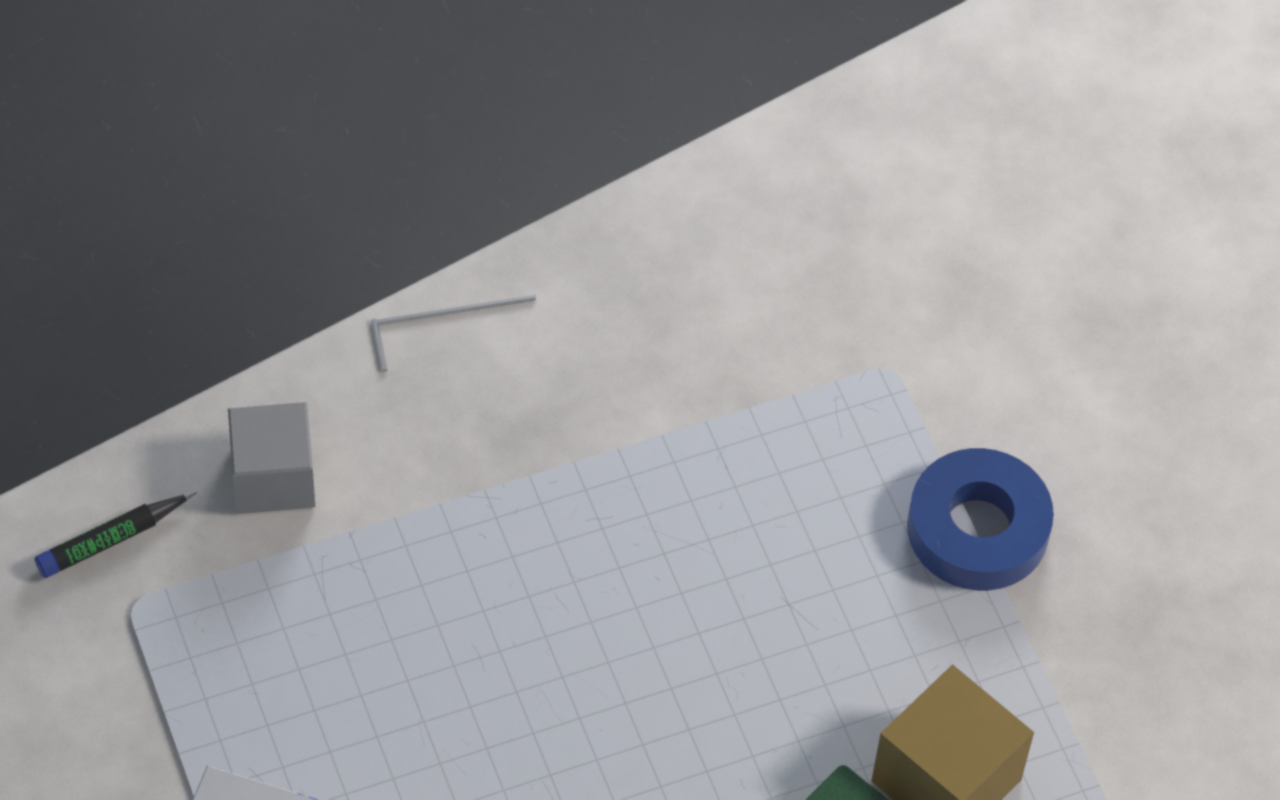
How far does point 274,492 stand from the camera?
191.1cm

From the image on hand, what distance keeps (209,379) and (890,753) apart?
1.218 m

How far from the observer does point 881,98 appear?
2073 mm

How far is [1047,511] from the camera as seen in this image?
6.292 ft

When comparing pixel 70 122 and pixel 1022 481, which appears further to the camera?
pixel 70 122

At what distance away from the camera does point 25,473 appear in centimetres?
289.3

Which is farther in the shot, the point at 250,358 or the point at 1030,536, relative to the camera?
the point at 250,358

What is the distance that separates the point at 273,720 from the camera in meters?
1.864

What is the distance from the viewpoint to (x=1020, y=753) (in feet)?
5.984

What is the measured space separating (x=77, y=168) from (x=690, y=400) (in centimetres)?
117.9

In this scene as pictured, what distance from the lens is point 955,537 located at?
1.908 m

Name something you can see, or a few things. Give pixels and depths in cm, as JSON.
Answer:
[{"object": "marker", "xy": [106, 535], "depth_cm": 190.4}, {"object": "cube", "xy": [952, 745], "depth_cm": 181.3}]

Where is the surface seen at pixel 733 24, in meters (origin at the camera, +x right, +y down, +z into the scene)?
(0.075, -0.301, 3.135)

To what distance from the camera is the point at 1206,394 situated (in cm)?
198.3

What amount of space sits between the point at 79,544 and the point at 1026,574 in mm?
463

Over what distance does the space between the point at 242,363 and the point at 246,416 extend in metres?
1.046

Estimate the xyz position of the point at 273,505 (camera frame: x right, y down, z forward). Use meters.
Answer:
(-0.180, 0.052, 1.922)

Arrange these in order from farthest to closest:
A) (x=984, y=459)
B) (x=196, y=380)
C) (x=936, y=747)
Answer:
(x=196, y=380) → (x=984, y=459) → (x=936, y=747)
